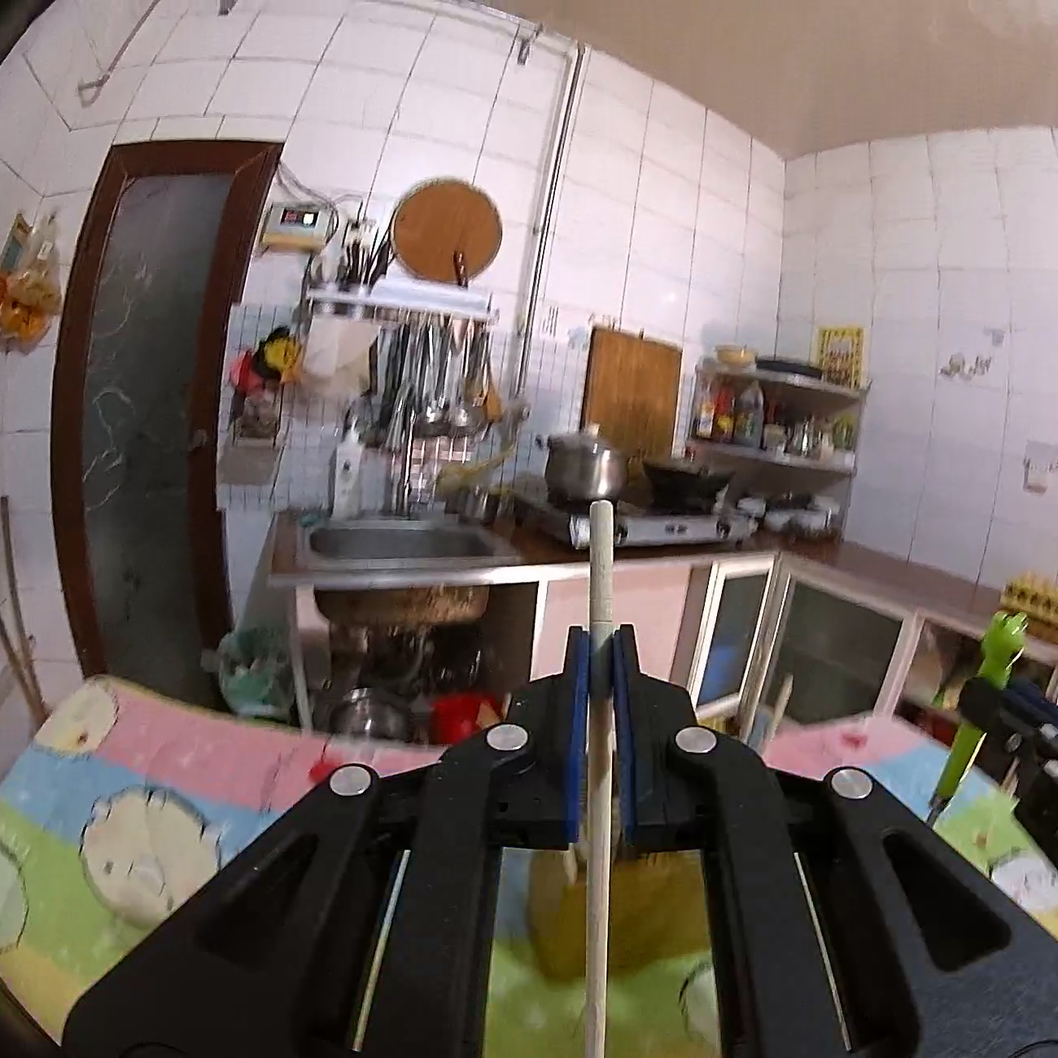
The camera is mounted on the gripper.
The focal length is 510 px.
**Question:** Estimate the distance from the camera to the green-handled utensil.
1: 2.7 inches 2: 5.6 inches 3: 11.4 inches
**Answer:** 2

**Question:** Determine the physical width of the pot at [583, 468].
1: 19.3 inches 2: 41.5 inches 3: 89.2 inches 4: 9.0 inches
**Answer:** 4

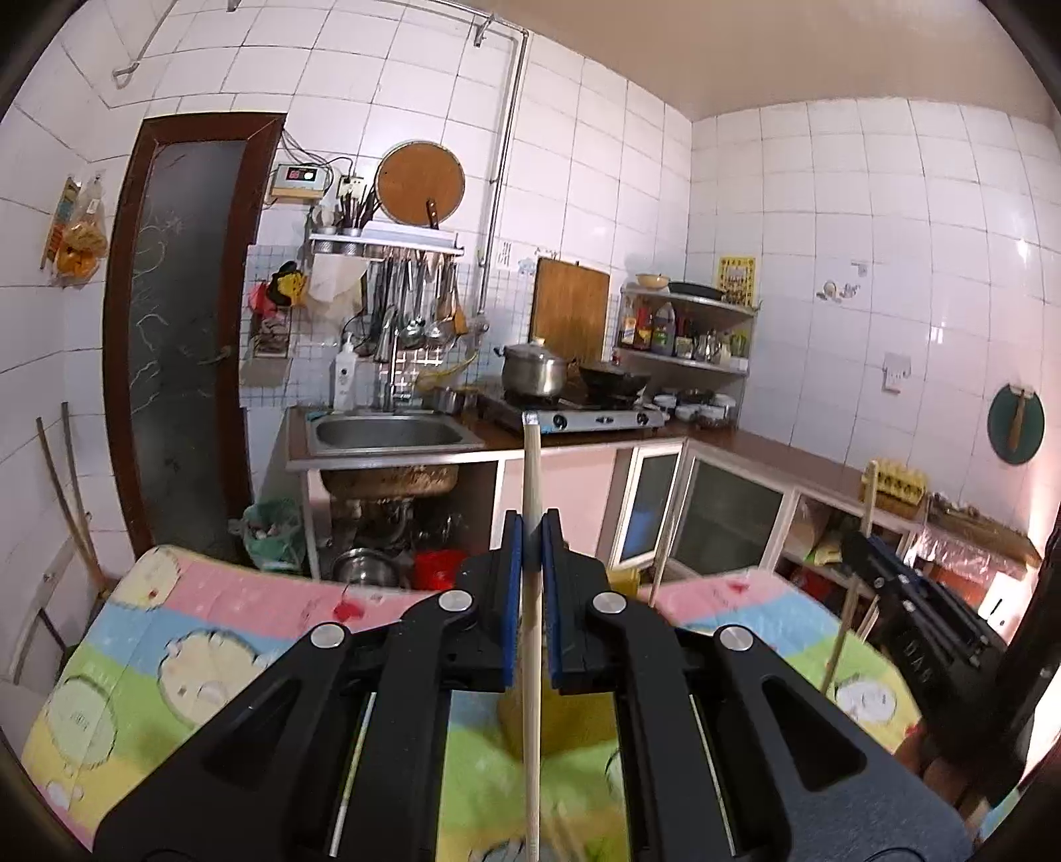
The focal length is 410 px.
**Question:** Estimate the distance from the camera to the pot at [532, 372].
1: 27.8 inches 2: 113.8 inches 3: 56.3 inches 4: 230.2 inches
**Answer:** 3

